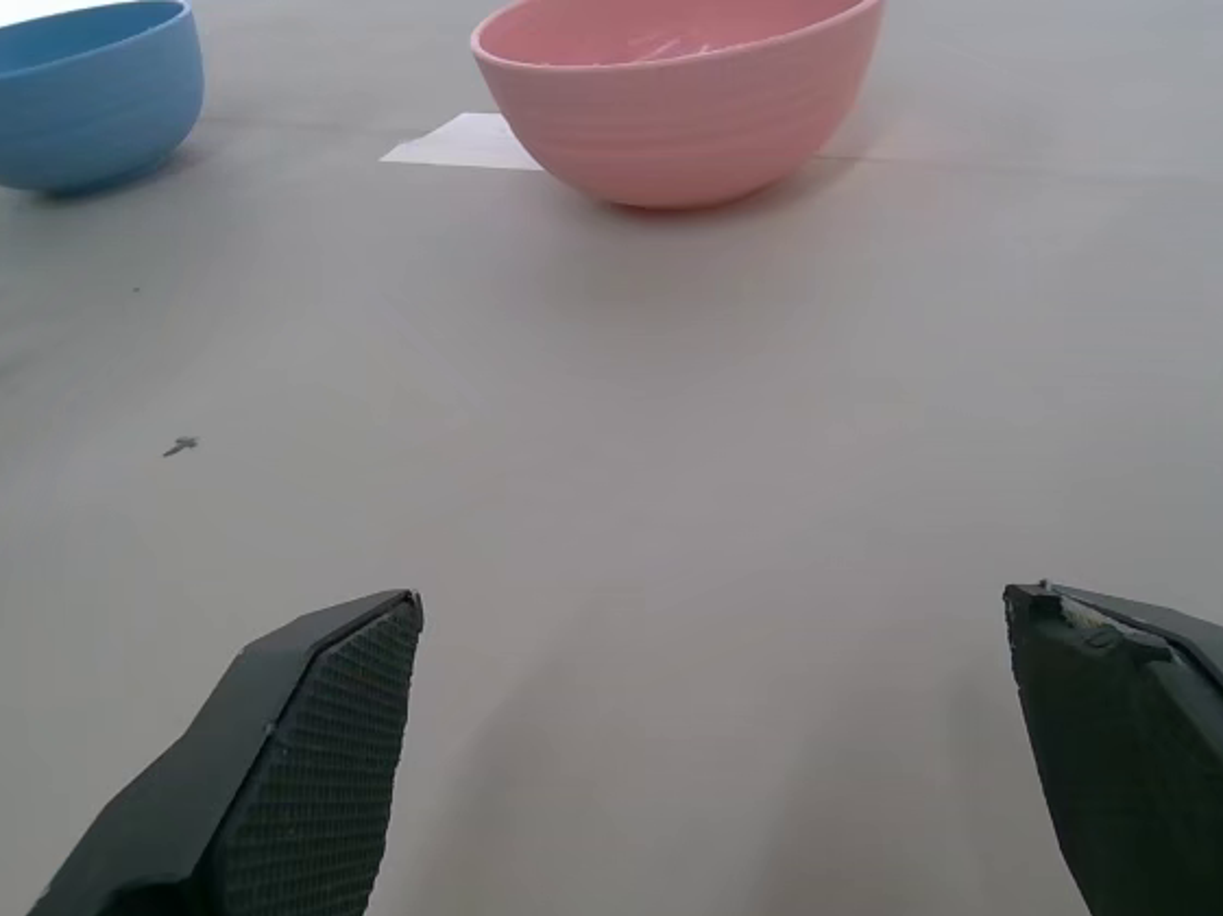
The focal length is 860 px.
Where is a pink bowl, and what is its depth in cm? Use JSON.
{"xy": [657, 103], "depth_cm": 22.9}
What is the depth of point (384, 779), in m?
0.089
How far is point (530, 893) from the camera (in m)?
0.107
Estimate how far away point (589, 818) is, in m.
0.117
